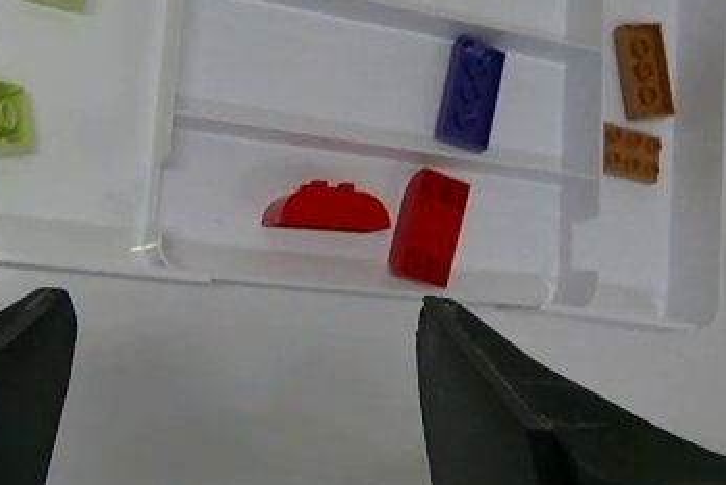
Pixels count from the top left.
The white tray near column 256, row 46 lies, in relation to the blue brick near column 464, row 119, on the left side of it in the image.
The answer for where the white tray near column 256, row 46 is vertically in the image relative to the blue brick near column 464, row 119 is up.
